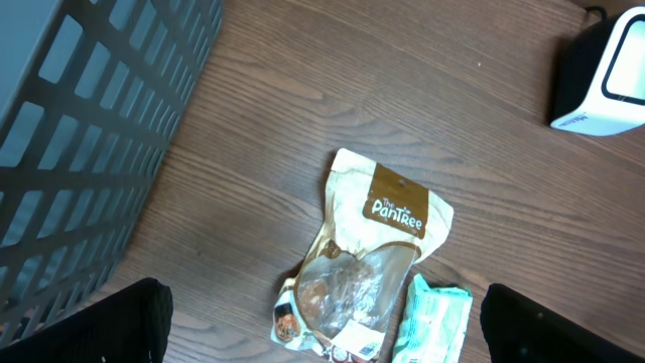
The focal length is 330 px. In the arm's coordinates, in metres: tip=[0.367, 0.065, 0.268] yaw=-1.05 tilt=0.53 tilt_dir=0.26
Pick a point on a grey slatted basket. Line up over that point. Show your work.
Grey slatted basket: pixel (104, 56)
Where the gripper would land: (286, 225)
Offset right in the image ≈ -0.101 m
Offset up in the image ≈ 0.099 m
Image right, in the arm's axes = (cos(yaw), sin(yaw)) = (cos(-1.05), sin(-1.05)) = (0.498, -0.867)
Image up, in the arm's axes = (-sin(yaw), cos(yaw)) = (0.867, 0.498)
Move = offset right × image right + offset up × image up = -0.101 × (0.498, -0.867) + 0.099 × (0.867, 0.498) = (0.036, 0.137) m
Target = tip + move = (0.367, 0.065) + (0.036, 0.137) = (0.403, 0.202) m
Length of the move = √(0.036² + 0.137²) = 0.142 m
Lined up before the move (within 0.02 m)? 0.142 ≥ 0.02, so no
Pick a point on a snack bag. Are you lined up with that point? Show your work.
Snack bag: pixel (388, 218)
Where the gripper would land: (286, 225)
Offset right in the image ≈ 0.100 m
Offset up in the image ≈ 0.010 m
Image right, in the arm's axes = (cos(yaw), sin(yaw)) = (cos(-1.05), sin(-1.05)) = (0.498, -0.867)
Image up, in the arm's axes = (-sin(yaw), cos(yaw)) = (0.867, 0.498)
Move = offset right × image right + offset up × image up = 0.100 × (0.498, -0.867) + 0.010 × (0.867, 0.498) = (0.058, -0.082) m
Target = tip + move = (0.367, 0.065) + (0.058, -0.082) = (0.425, -0.017) m
Length of the move = √(0.058² + (-0.082)²) = 0.100 m
Lined up (within 0.02 m)? 0.100 ≥ 0.02, so no
